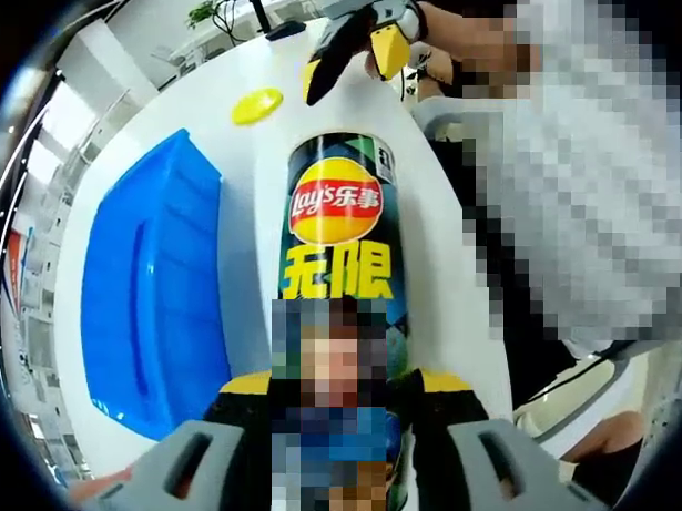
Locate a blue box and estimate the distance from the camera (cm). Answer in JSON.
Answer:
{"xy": [151, 313], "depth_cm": 9.0}

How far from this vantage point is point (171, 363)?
92 mm

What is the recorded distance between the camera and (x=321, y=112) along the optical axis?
0.702ft

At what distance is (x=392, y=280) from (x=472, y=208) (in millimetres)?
195

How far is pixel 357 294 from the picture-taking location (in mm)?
85

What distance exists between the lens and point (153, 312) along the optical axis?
0.298 feet

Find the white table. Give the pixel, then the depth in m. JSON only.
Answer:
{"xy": [262, 159], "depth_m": 0.206}

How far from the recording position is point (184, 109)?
0.306 metres

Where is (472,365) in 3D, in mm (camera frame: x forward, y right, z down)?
(123, 86, 71)

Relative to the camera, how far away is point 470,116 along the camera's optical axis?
294 millimetres

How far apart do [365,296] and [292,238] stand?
0.039 meters

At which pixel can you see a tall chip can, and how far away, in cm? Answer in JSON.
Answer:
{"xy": [341, 269], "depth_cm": 8.7}

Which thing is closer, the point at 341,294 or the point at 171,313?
the point at 341,294

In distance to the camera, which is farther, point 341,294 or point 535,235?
point 535,235

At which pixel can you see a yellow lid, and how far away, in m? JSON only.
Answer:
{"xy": [256, 105], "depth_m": 0.235}

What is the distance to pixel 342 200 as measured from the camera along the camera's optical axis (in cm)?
9.4

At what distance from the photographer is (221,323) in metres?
0.159

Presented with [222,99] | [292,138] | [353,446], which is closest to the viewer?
[353,446]

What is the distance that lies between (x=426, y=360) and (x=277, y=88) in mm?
347

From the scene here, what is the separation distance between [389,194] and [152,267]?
132 millimetres

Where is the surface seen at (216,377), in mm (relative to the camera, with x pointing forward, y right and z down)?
(128, -86, 83)
